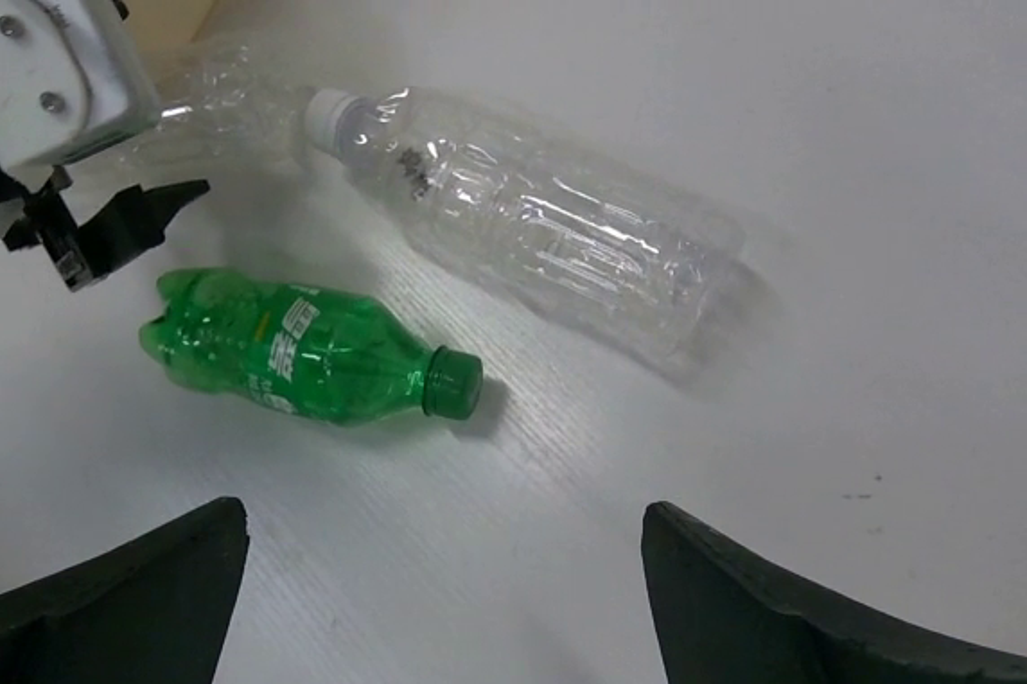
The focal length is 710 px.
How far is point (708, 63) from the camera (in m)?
0.34
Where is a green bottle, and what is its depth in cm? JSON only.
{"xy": [300, 350], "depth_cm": 30.0}
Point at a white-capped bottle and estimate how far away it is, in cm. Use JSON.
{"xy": [543, 207], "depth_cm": 33.8}
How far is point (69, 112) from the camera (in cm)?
19.6
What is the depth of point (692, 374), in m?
0.31
